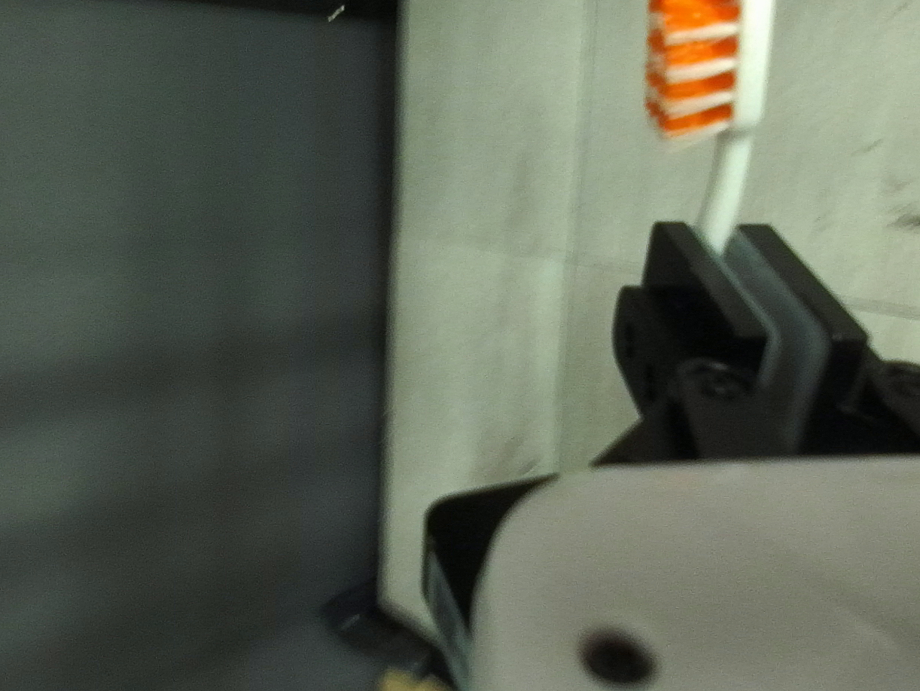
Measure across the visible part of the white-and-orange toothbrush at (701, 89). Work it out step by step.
Actual size ≈ 1.7 cm
Endpoints: (648, 88), (764, 92)
Size in the image = √((764 − 648)² + (92 − 88)²) = 116 px
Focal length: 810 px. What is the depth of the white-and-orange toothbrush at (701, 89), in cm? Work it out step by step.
Depth = focal length × actual size / size in the image = 810 × 1.7 / 116 = 11.9 cm
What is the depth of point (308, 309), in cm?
63.8
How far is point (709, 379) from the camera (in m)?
0.115
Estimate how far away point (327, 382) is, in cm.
64.9
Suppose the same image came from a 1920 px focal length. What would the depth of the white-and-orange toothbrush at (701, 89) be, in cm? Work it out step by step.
Depth = focal length × actual size / size in the image = 1920 × 1.7 / 116 = 28.1 cm
